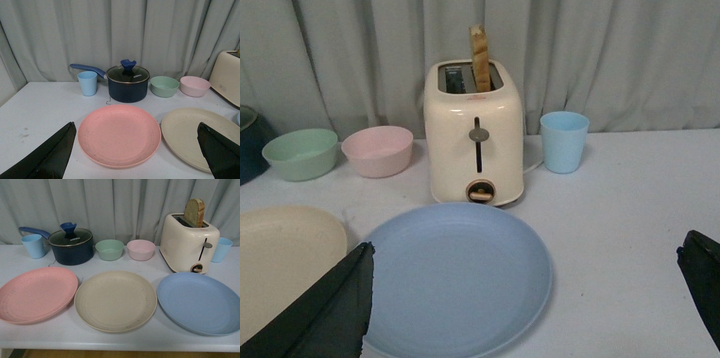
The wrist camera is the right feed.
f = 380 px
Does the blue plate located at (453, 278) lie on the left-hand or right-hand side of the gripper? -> left
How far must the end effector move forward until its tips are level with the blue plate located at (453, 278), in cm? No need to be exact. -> approx. 23 centimetres
